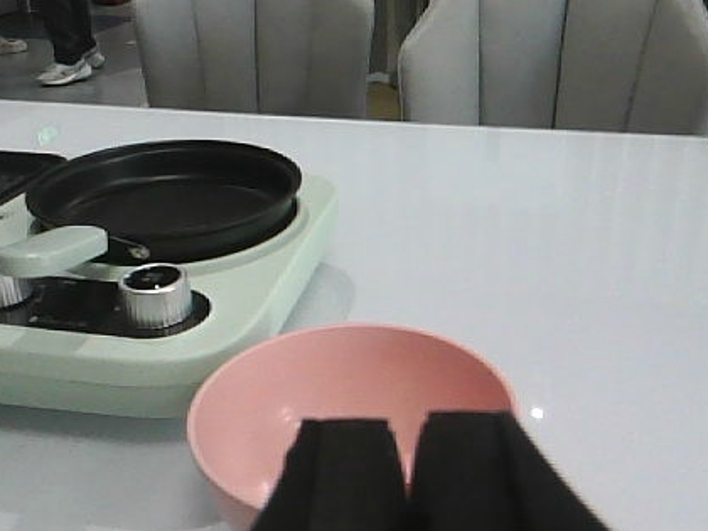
Depth-wise, how much farther is the spot at <319, 10> than the pink bowl at <359, 368>? No need to be exact. Reply in plain English. 51 inches more distance.
